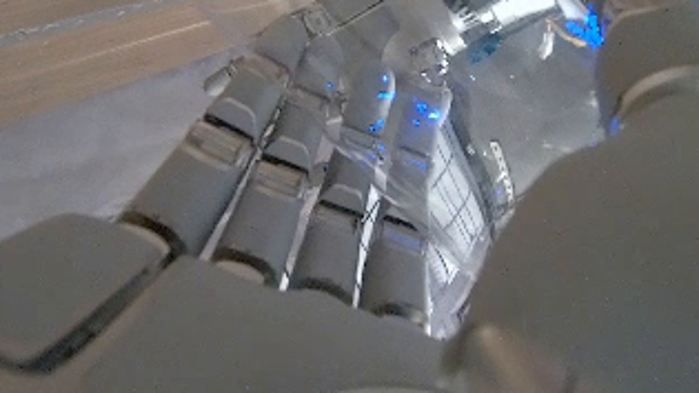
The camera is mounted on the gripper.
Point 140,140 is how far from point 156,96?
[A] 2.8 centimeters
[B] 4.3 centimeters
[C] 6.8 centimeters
C
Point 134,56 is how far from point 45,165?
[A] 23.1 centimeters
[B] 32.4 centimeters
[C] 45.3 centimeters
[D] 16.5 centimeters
D
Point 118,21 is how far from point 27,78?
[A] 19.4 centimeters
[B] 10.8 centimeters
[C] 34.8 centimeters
B
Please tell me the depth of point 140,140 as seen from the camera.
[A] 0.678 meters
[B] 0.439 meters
A
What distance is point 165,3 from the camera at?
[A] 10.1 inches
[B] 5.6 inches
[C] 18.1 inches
C
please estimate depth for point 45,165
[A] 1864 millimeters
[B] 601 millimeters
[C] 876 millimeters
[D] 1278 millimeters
B
